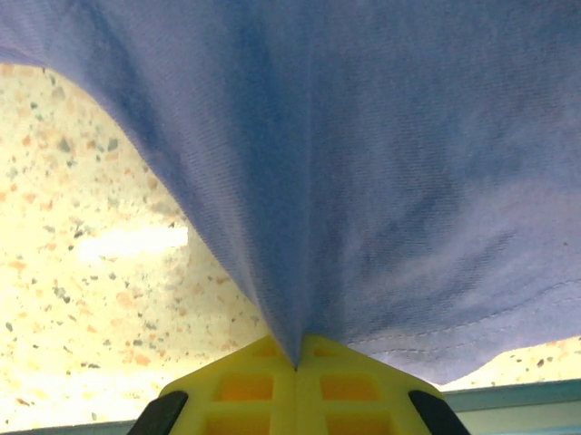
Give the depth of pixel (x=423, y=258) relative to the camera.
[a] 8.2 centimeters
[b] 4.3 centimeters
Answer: a
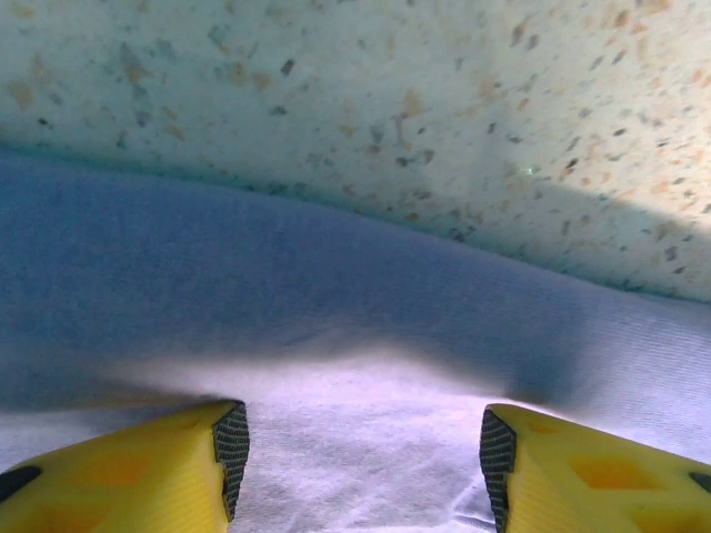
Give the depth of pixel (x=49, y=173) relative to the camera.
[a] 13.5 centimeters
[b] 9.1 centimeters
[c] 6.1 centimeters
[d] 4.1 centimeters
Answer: c
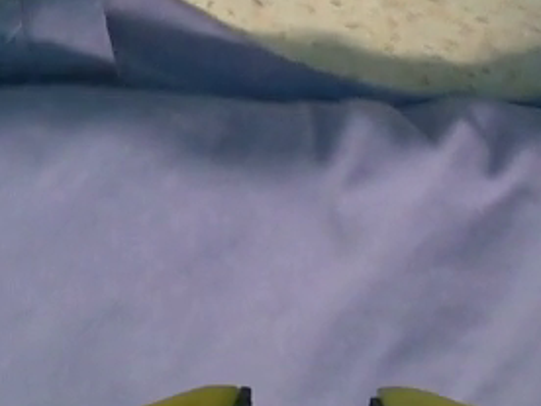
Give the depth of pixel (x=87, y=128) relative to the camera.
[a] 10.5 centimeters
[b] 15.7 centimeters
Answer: b
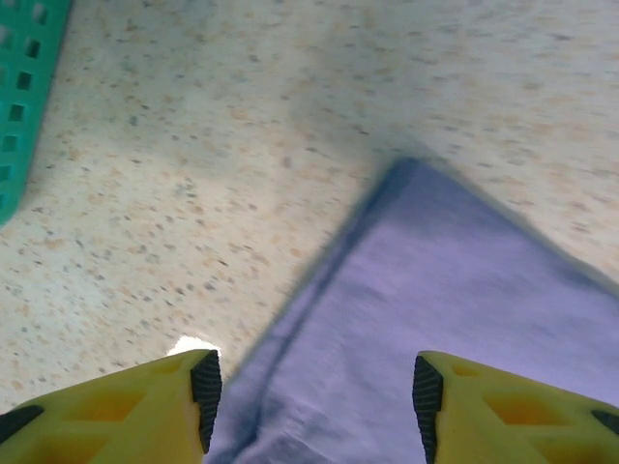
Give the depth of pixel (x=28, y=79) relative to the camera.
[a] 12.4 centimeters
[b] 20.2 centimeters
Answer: a
